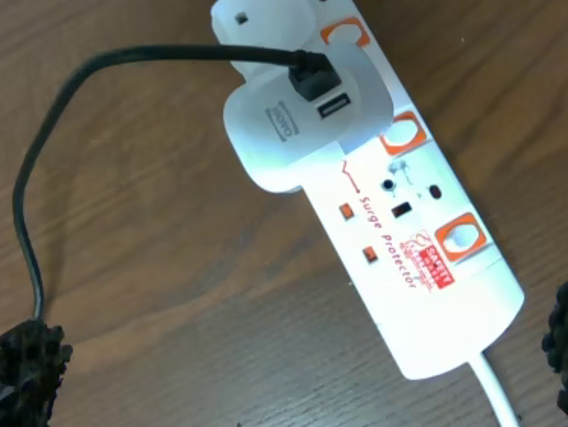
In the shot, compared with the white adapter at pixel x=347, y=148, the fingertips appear lower.
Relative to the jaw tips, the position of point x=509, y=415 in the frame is lower.
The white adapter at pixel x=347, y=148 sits 117 mm from the gripper's fingertips.
